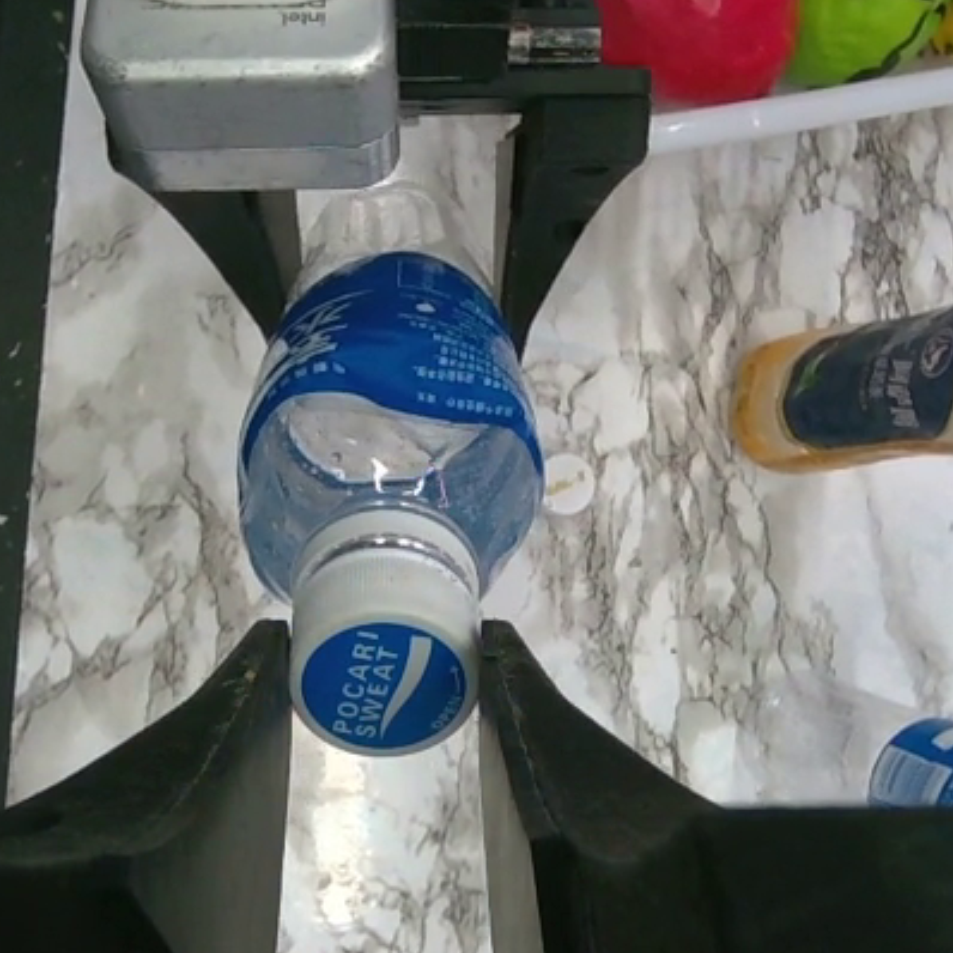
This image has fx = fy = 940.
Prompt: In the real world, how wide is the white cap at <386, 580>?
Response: Roughly 2.7 cm

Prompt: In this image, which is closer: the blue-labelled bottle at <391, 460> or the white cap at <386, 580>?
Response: The white cap

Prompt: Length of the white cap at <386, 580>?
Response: Roughly 3.7 cm

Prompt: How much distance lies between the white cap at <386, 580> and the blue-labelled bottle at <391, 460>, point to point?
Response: Roughly 3.5 cm

